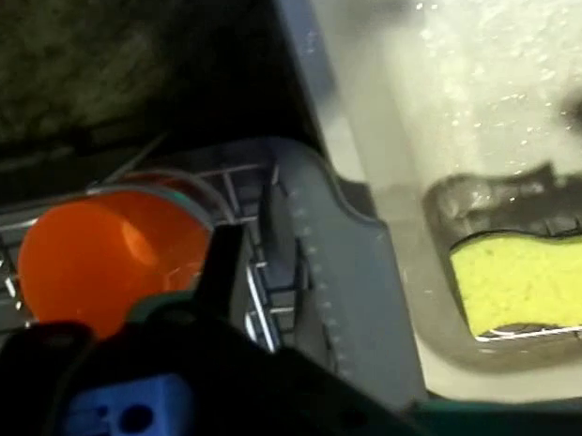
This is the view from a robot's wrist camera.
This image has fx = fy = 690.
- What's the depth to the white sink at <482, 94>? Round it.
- 60 cm.
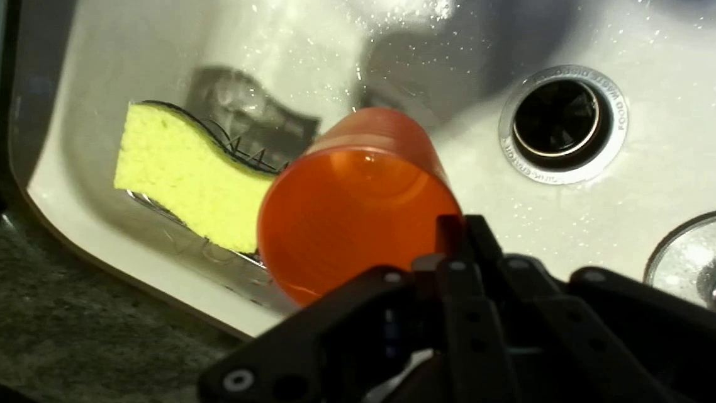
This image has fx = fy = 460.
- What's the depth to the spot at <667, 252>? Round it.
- 44 cm.
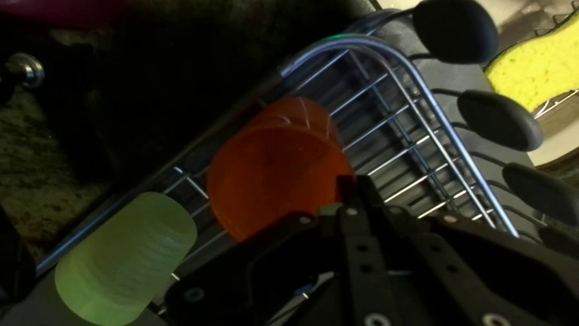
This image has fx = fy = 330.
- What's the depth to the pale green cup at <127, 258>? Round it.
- 24 cm.
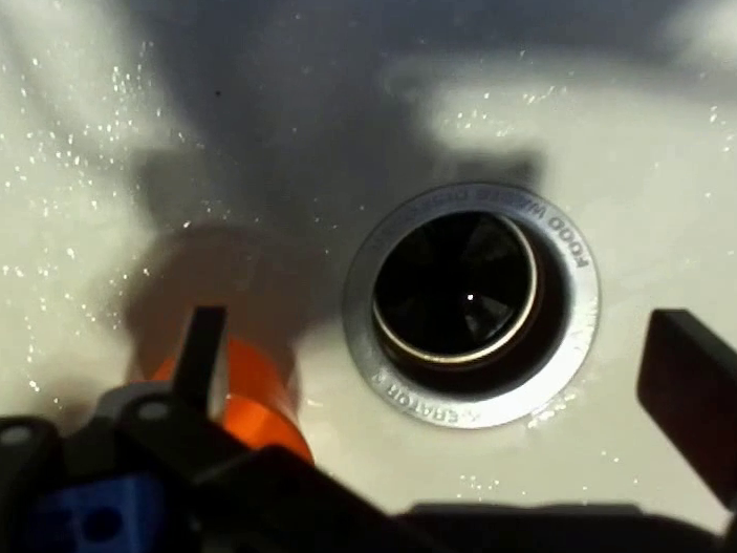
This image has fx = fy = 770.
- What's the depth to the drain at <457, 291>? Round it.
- 36 cm.
